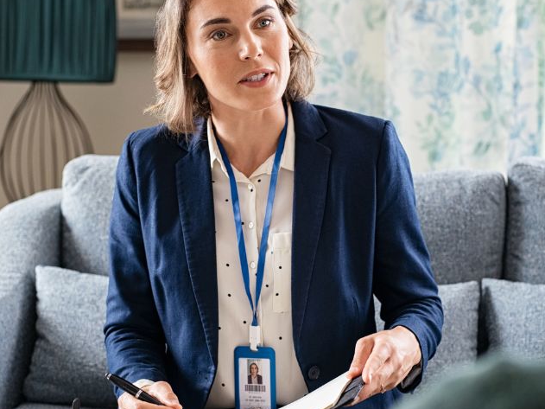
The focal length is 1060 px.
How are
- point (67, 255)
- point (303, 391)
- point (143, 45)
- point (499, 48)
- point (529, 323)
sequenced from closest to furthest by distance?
1. point (303, 391)
2. point (529, 323)
3. point (67, 255)
4. point (499, 48)
5. point (143, 45)

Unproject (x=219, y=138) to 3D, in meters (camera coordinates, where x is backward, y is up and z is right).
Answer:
(-1.99, 0.12, -0.10)

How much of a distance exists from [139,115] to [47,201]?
1.43m

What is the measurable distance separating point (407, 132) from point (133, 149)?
1.53 m

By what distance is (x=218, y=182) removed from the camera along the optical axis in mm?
1949

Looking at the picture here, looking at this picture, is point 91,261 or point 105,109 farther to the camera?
point 105,109

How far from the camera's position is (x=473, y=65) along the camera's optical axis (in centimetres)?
329

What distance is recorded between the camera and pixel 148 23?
157 inches

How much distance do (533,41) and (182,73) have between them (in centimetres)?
147

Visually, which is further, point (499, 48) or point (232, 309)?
point (499, 48)

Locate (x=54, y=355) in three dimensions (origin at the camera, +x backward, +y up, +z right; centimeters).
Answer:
(-244, -35, -50)

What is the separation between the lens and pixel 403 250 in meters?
1.90

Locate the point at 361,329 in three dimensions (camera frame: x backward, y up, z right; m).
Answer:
(-1.89, -0.22, 0.16)

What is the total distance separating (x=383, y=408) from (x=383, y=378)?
0.77ft

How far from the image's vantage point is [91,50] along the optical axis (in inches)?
135

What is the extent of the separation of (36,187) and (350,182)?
7.93 feet

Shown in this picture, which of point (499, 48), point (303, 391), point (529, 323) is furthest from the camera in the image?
point (499, 48)

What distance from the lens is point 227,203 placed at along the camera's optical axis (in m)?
1.93

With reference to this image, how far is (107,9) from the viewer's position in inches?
137

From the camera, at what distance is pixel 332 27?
347 cm

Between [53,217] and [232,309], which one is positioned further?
[53,217]

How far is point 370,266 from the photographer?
6.19 feet

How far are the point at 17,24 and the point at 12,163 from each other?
804 millimetres
